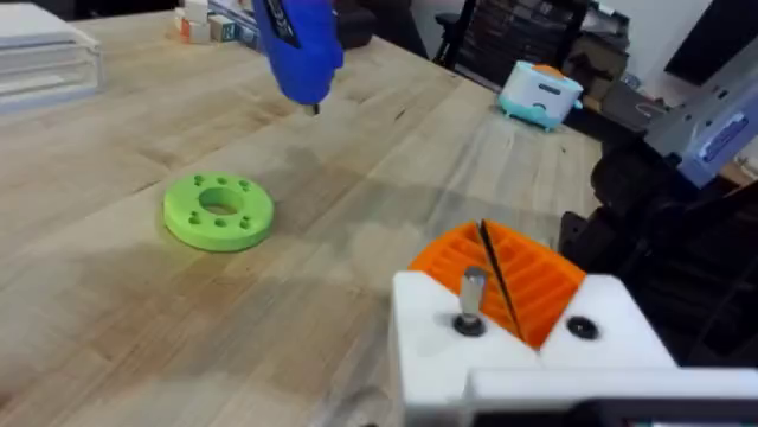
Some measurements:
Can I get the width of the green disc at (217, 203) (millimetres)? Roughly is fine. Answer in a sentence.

It's about 85 mm across.

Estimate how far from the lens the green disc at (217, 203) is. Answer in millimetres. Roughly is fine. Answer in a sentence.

That's 384 mm.

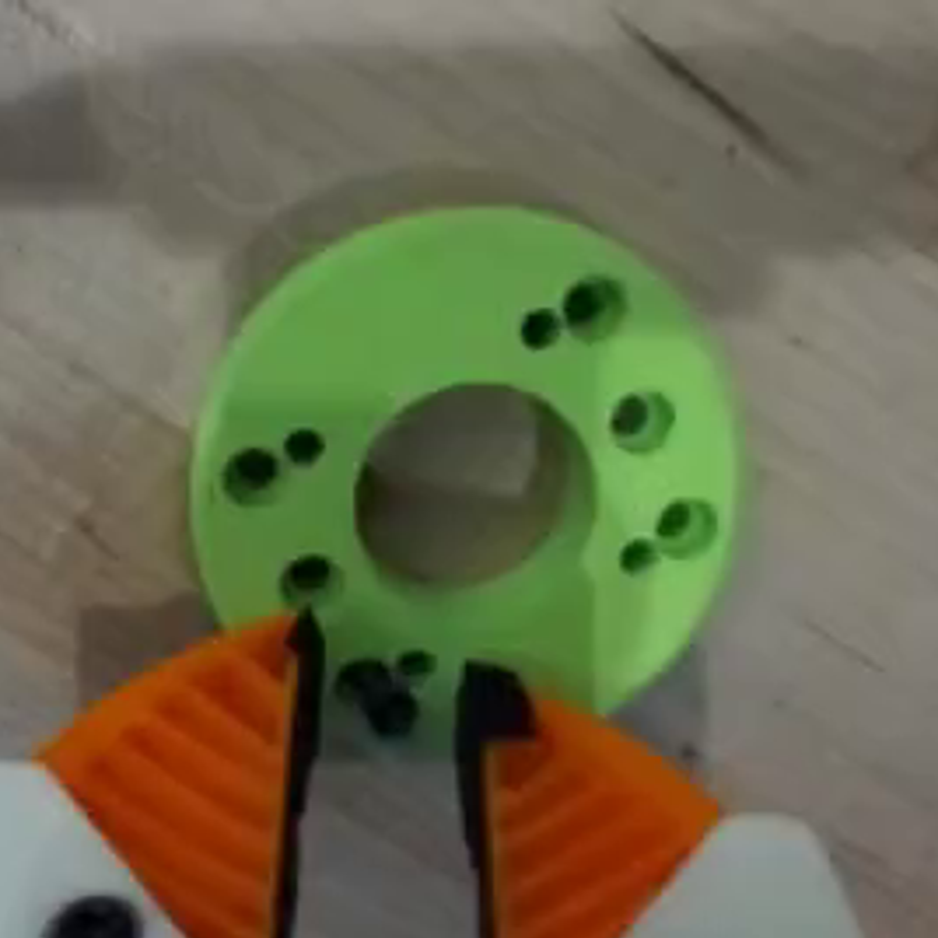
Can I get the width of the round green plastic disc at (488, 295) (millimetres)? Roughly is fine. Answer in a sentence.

It's about 84 mm across.

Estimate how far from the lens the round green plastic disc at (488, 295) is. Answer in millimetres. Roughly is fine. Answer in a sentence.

That's 190 mm.

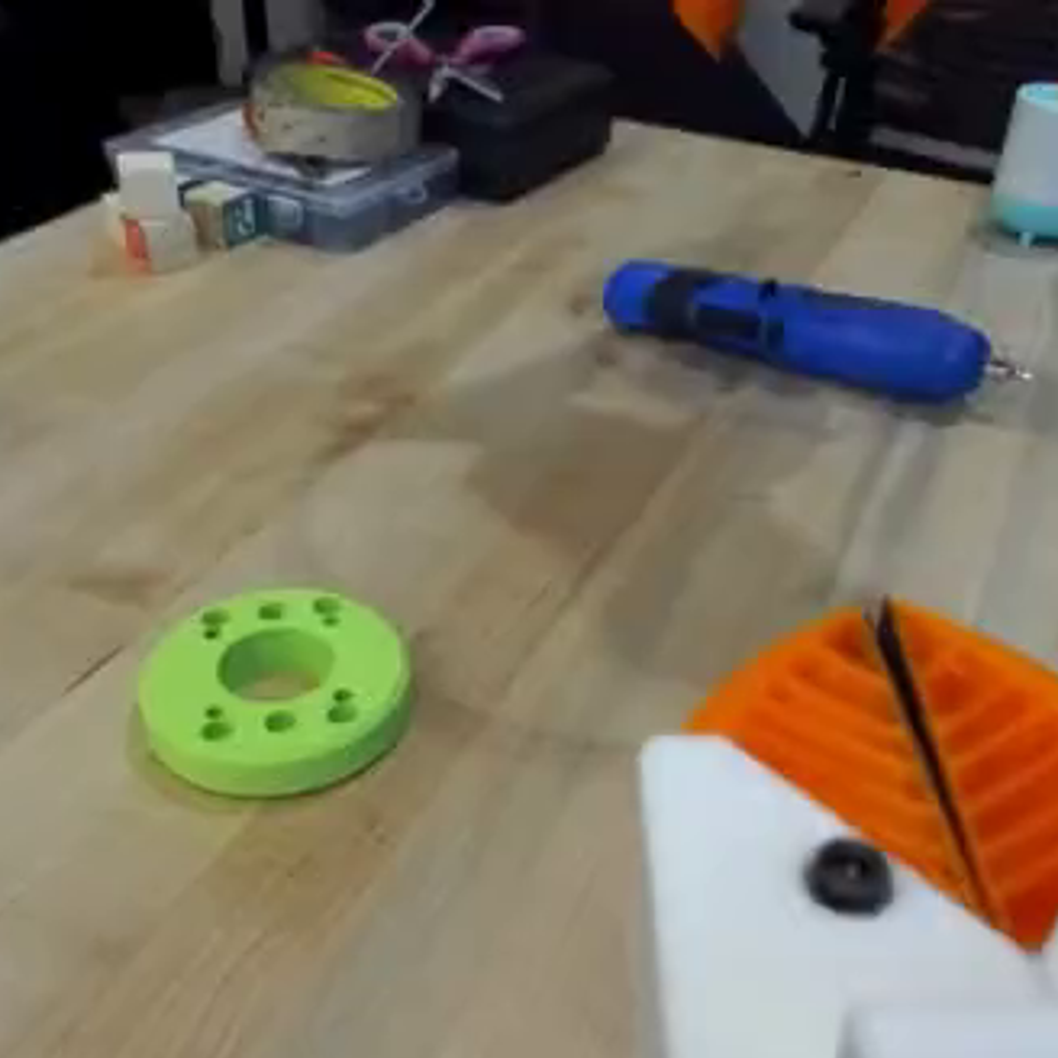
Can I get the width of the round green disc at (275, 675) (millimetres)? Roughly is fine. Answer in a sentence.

It's about 85 mm across.

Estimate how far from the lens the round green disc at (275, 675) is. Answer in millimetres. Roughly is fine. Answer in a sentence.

That's 410 mm.

